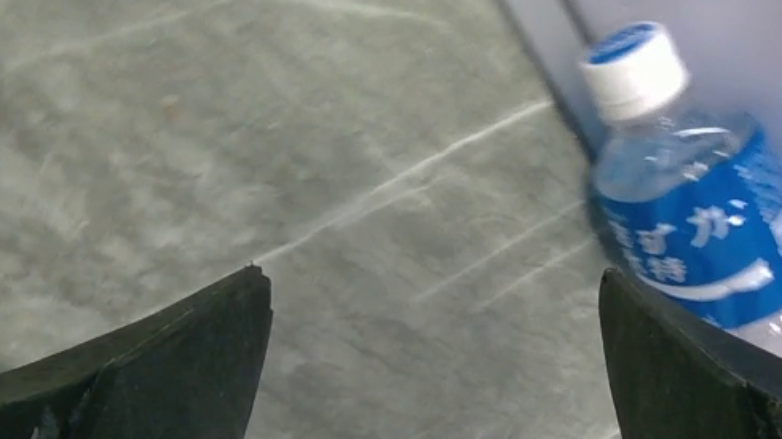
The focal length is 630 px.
In top-left-origin pixel coordinates, would checking whether the y of the blue-labelled bottle at (690,181) exceeds the y of the white cap at (632,69) return true?
yes
If the right half of the photo were blacked out, could you still see the blue-labelled bottle at (690,181)?
no
